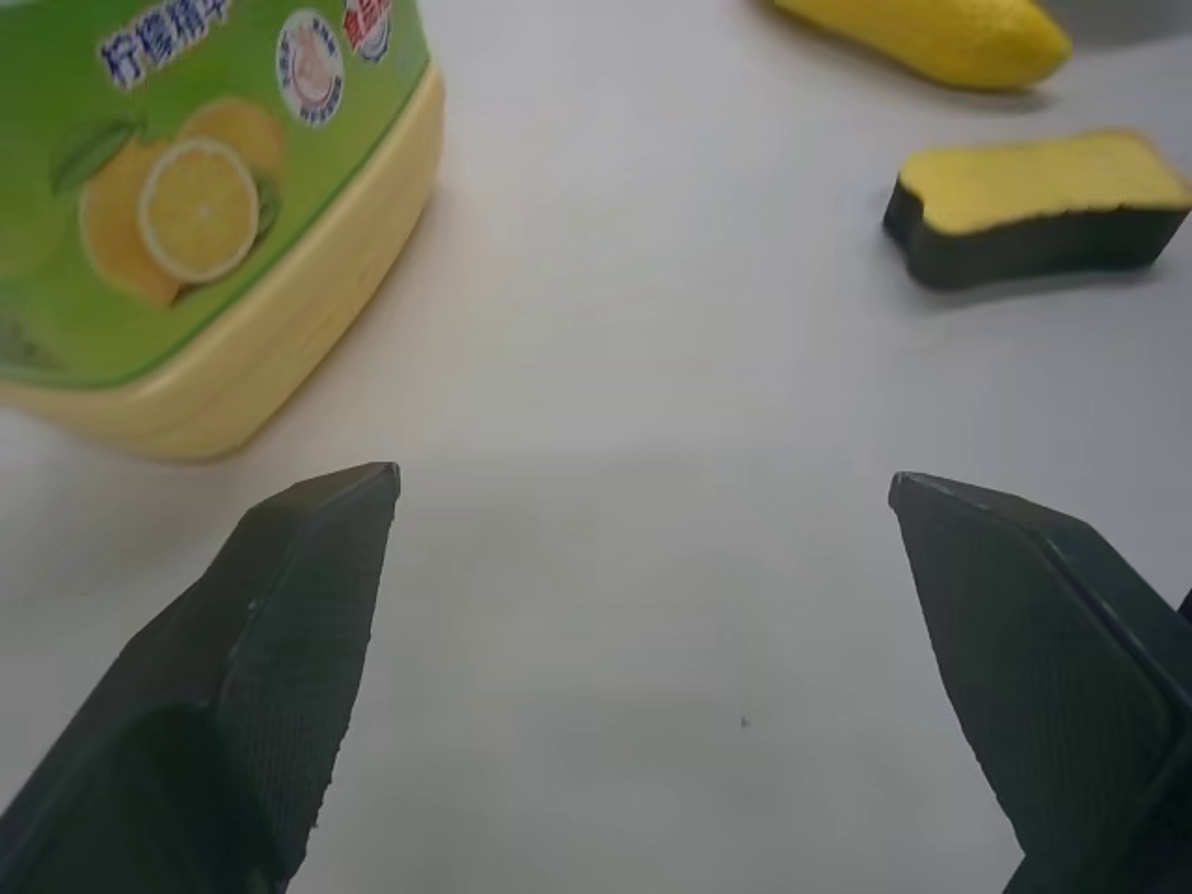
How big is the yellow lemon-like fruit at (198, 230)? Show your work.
Real size: about 2.7 cm
Edges: (198, 138), (198, 282)
Size in pixels = 282 - 138 = 144 px
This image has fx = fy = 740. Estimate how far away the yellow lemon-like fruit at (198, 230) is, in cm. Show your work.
Distance = focal length * real size / size in pixels = 740 * 2.7 / 144 = 13.9 cm
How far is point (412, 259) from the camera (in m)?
0.229
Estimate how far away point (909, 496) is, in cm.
9.9
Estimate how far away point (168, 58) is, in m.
0.125
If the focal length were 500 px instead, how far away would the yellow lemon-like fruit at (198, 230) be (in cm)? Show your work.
Distance = focal length * real size / size in pixels = 500 * 2.7 / 144 = 9.4 cm
